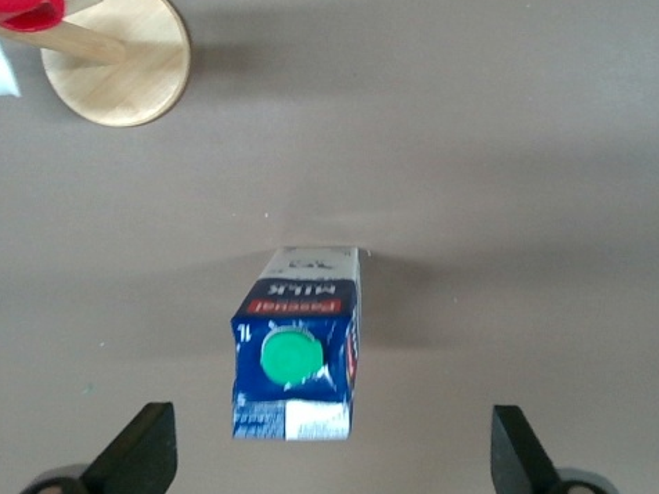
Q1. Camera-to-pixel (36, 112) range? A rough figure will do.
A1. 49 centimetres

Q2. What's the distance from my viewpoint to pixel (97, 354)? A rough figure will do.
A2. 55 centimetres

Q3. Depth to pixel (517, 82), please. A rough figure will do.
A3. 46 centimetres

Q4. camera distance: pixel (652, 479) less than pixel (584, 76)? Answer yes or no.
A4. No

